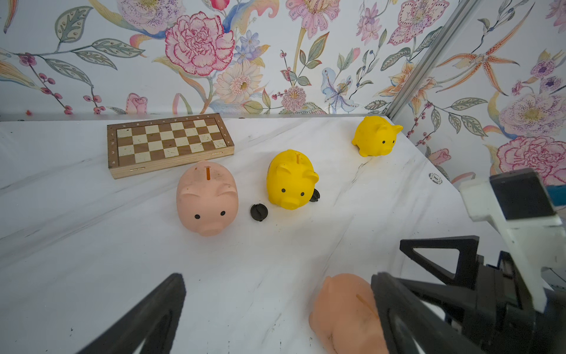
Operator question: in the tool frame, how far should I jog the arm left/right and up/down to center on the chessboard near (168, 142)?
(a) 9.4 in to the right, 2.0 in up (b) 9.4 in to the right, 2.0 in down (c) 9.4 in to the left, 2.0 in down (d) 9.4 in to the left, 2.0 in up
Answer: (c)
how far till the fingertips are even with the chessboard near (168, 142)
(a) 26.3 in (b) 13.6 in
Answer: (b)
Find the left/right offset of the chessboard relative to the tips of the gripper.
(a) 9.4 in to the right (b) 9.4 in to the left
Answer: (b)
